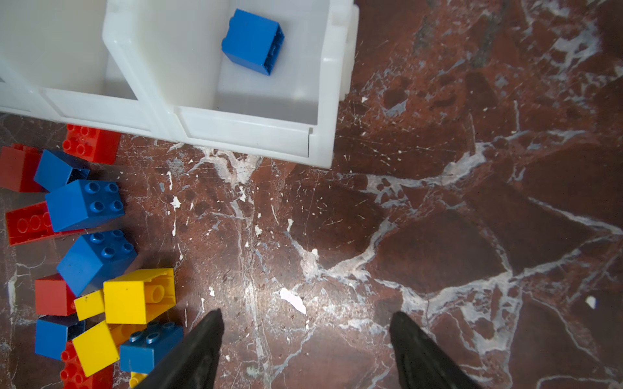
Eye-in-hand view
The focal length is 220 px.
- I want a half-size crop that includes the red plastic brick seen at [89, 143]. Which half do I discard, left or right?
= right
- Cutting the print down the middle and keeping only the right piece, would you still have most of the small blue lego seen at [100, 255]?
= no
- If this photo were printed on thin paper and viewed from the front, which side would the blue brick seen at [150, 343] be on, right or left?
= left
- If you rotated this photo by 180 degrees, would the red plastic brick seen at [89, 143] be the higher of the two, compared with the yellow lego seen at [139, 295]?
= no
